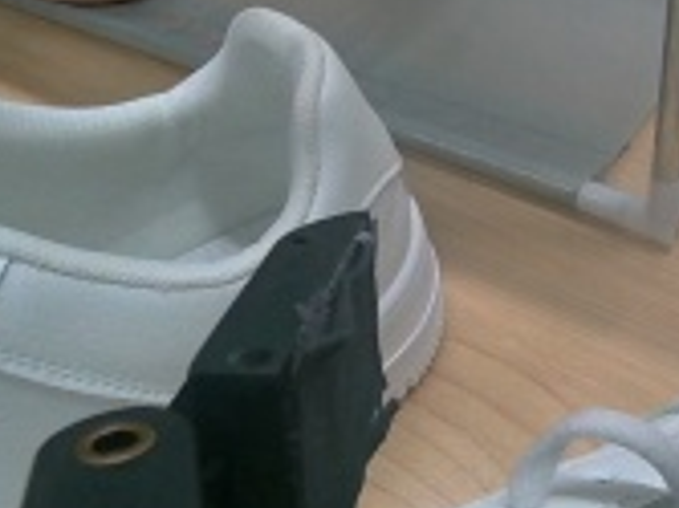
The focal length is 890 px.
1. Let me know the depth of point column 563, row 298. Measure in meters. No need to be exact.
It's roughly 0.27 meters from the lens.
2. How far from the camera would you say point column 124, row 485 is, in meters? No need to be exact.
It's about 0.07 meters away.
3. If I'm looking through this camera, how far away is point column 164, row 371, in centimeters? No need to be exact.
I'd estimate 20 centimeters.
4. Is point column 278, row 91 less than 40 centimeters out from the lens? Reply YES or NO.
YES.
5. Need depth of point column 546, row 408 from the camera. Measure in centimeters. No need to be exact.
25 centimeters, roughly.
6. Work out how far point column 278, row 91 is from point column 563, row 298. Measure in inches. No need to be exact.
Around 4 inches, point to point.
